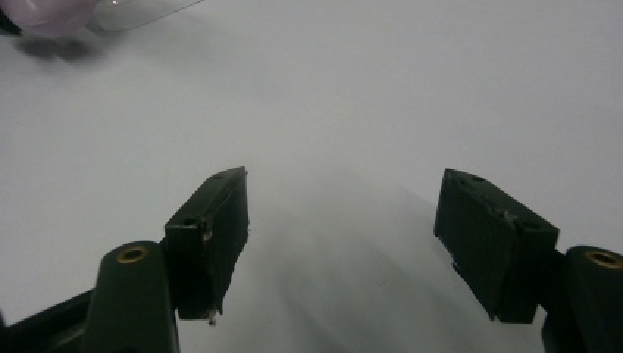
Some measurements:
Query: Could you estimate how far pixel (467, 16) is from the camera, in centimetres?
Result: 26.2 cm
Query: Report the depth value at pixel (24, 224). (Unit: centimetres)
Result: 14.6 cm
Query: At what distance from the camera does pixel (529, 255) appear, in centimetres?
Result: 6.7 cm
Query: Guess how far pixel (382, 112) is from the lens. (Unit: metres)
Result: 0.187 m
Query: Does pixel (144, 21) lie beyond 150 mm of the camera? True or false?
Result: true
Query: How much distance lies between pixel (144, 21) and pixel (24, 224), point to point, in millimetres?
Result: 203 mm
